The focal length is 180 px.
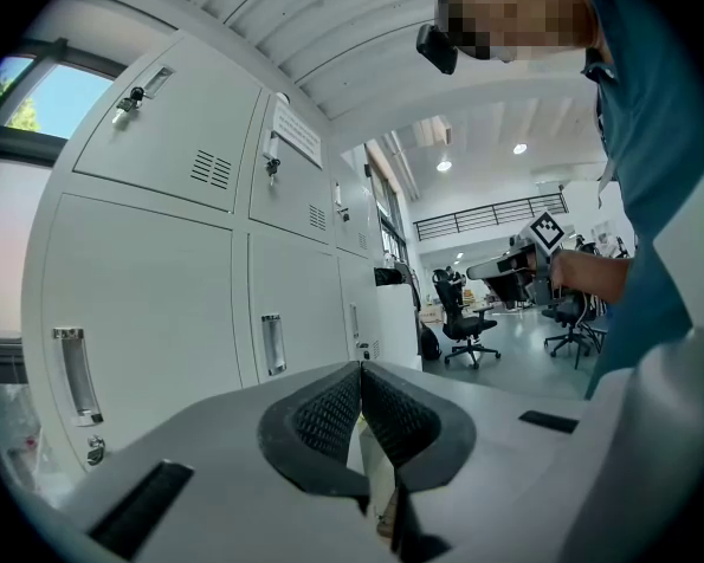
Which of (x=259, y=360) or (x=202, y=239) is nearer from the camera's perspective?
(x=202, y=239)

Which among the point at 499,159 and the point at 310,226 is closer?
the point at 310,226

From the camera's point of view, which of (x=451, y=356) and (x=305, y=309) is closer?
(x=305, y=309)

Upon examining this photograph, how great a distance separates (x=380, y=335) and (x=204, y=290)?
69.7cm

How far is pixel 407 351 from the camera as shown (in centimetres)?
103.6

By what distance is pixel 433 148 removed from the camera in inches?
179.03

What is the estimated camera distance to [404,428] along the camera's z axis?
69mm

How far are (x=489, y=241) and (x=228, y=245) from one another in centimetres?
772.8

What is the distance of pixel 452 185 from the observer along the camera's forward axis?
5777mm

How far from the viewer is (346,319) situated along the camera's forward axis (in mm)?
540

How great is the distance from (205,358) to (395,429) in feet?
0.875

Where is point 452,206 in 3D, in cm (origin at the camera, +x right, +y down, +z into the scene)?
(388.8, -291.1, 601.6)

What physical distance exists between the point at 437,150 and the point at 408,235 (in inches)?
121.31

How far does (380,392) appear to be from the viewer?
0.286 ft

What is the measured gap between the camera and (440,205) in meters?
6.184

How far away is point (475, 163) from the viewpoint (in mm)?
5073

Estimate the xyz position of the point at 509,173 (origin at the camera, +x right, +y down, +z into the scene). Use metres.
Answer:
(5.857, -4.032, 4.650)

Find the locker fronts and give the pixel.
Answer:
(159,284)
